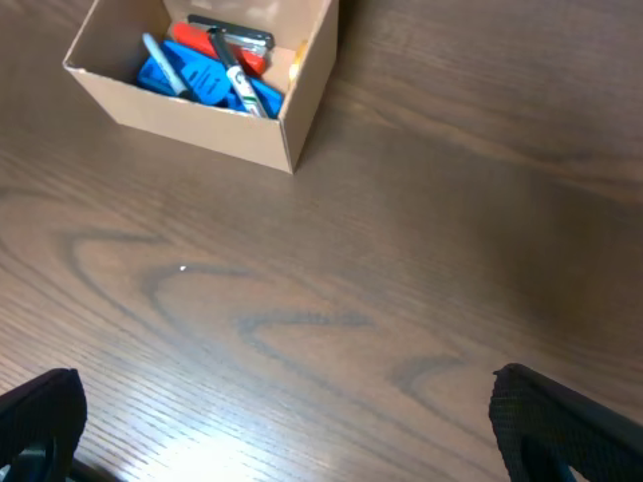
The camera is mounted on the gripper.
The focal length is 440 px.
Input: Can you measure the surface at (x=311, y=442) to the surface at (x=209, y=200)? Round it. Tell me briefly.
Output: Around 23 cm.
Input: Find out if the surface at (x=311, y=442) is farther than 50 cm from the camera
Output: No
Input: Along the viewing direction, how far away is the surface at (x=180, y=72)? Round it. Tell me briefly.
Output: Maybe 41 cm.
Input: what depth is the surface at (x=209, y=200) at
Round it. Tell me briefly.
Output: It's roughly 41 cm from the lens.
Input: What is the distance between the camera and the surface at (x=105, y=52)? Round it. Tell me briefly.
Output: Its depth is about 37 cm.
